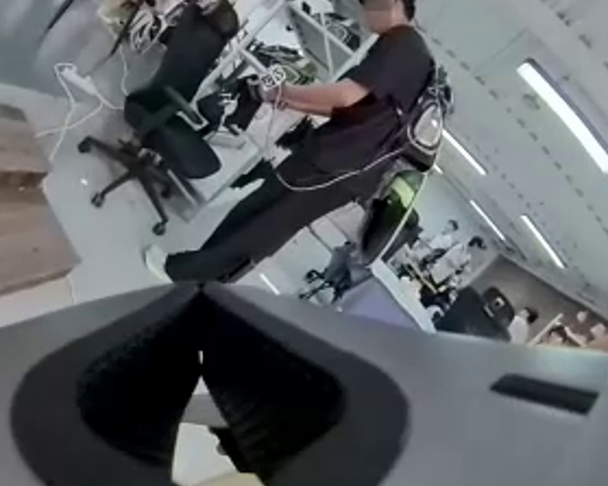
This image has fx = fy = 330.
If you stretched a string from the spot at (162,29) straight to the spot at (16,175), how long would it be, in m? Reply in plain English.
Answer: The Euclidean distance from the spot at (162,29) to the spot at (16,175) measures 2.83 metres.
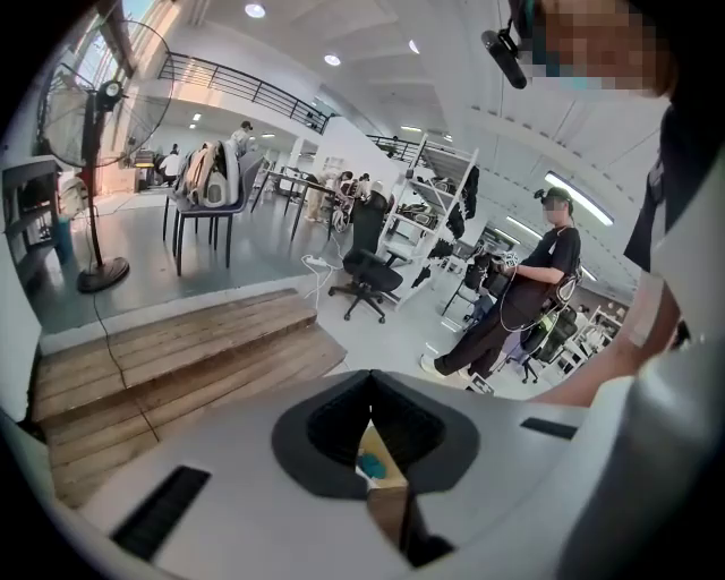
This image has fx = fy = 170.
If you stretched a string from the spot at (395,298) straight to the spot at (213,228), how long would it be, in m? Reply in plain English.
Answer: The Euclidean distance from the spot at (395,298) to the spot at (213,228) measures 2.03 metres.
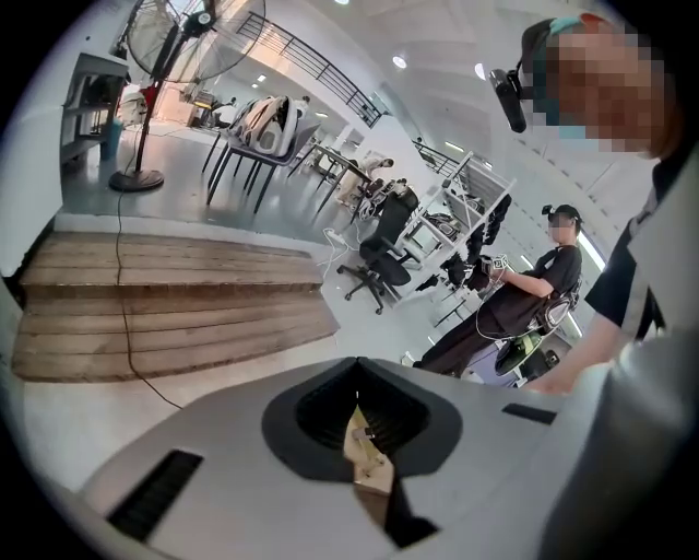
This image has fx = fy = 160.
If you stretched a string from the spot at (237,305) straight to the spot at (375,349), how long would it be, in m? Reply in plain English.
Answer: The Euclidean distance from the spot at (237,305) to the spot at (375,349) measures 1.05 metres.
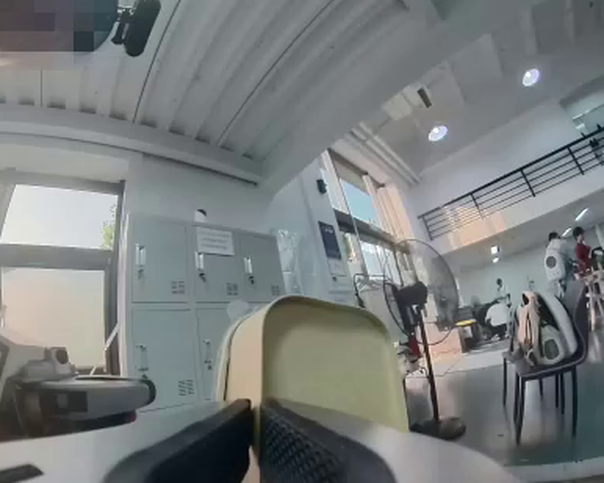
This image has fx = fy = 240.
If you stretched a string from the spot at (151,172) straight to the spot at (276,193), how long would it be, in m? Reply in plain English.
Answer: The Euclidean distance from the spot at (151,172) to the spot at (276,193) measures 1.21 metres.
